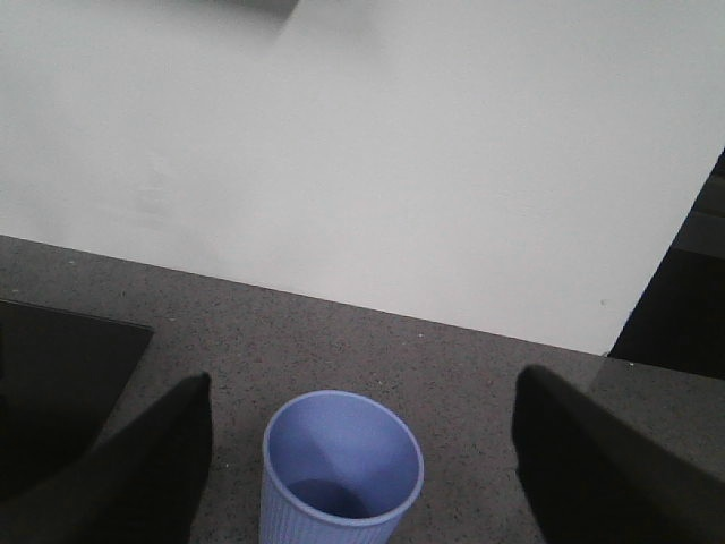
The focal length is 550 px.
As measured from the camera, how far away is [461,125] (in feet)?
1.59

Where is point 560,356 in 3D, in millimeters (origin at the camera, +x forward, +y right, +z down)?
(591, 205, 102)

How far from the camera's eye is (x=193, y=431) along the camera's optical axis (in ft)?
0.33

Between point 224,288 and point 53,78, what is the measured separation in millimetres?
232

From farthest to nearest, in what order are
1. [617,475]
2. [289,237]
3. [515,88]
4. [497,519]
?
[289,237], [515,88], [497,519], [617,475]

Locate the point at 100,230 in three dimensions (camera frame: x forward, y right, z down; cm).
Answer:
(54.0, -25.8, -2.8)

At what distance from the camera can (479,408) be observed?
49.5 centimetres

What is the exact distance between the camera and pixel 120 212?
0.53 metres

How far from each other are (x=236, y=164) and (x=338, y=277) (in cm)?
15.0

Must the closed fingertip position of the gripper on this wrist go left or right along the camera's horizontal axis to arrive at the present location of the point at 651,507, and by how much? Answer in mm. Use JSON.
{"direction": "right", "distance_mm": 34}

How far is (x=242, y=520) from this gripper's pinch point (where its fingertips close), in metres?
0.28

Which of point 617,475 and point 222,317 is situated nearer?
point 617,475

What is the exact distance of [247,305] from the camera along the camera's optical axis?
540mm

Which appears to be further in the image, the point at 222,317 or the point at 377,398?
the point at 222,317

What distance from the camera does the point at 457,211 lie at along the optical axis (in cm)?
52.6

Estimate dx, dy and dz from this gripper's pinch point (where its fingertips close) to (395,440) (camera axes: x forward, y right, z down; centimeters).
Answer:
(18.8, 1.5, 6.7)

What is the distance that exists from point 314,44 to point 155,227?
0.23 metres

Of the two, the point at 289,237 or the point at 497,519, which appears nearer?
the point at 497,519

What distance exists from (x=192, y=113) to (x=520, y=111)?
28.3 centimetres

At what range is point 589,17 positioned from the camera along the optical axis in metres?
0.44

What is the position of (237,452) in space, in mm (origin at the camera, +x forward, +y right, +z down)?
(397, -92, 137)

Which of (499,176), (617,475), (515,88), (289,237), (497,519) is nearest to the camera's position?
(617,475)

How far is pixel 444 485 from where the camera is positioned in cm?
41.4

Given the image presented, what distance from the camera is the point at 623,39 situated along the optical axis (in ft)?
1.48

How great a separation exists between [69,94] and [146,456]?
47.6 cm

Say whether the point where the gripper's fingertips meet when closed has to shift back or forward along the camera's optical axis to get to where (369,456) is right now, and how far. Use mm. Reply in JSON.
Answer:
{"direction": "forward", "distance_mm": 200}

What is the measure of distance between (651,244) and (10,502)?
573 millimetres
